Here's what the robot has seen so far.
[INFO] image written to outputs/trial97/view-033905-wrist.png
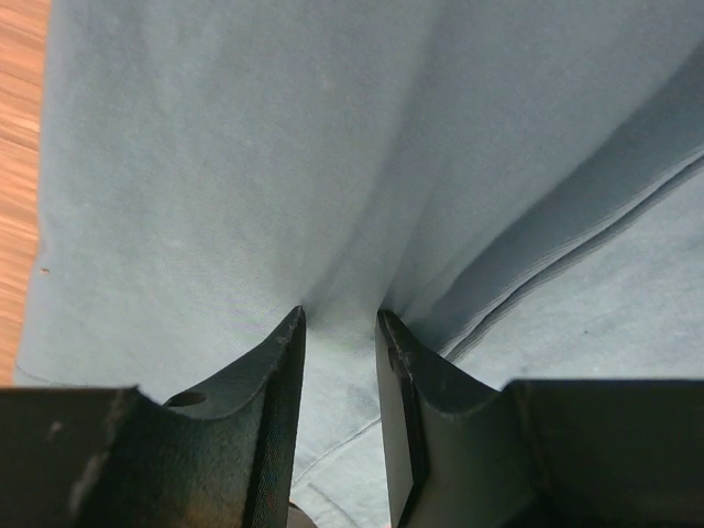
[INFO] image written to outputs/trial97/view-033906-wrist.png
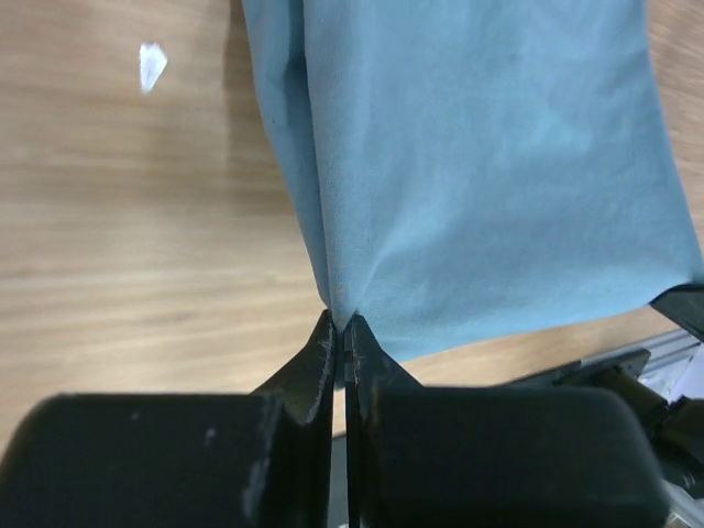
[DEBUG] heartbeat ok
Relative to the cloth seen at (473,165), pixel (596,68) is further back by 0.033m.
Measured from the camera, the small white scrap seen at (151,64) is 0.154m away.
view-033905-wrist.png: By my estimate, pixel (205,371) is 0.197m from the camera.
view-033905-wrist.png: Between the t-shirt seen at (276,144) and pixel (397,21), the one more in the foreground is pixel (397,21).
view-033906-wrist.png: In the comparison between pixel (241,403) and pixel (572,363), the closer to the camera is pixel (241,403).
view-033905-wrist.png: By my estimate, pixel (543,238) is 0.126m from the camera.
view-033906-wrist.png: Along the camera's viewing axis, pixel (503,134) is 0.227m out.
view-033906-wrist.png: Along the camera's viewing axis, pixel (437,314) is 0.190m out.
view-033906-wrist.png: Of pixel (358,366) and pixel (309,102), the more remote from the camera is pixel (309,102).
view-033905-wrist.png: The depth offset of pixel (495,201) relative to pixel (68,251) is -0.046m.
